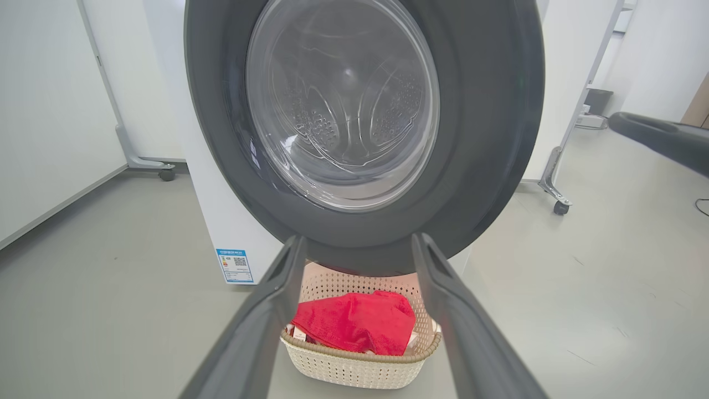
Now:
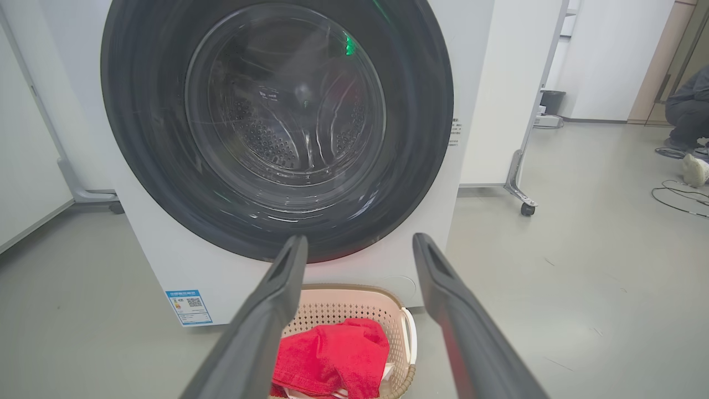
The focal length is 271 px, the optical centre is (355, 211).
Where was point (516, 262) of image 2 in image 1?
[543, 260]
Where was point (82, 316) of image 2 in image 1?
[138, 266]
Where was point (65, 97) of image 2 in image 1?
[128, 69]
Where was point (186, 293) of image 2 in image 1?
[234, 253]
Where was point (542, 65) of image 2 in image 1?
[591, 61]
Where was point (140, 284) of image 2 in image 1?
[188, 243]
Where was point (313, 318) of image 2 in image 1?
[345, 287]
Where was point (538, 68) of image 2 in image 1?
[587, 63]
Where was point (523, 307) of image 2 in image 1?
[546, 303]
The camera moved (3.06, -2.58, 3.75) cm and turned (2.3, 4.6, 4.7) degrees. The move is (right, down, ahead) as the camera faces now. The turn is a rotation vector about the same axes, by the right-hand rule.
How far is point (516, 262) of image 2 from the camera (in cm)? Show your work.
Match in image 1: (543, 260)
Lens distortion: small
Corrected for the turn = (543, 260) rotated by (-2.3, -4.6, -4.7) degrees = (517, 254)
Parallax in y = 254 - 262 = -8 px, too small to triangulate
Estimated depth ~ 97.9 cm
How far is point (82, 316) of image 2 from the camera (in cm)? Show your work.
Match in image 1: (138, 266)
Lens distortion: too large to triangulate
Estimated depth ~ 58.1 cm
